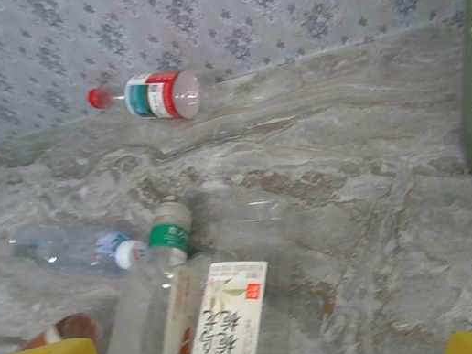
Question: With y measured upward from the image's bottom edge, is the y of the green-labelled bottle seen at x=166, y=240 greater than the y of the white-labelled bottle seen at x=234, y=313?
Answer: yes

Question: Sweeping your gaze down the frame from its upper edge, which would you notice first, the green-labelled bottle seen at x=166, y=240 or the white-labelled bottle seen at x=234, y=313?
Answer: the green-labelled bottle

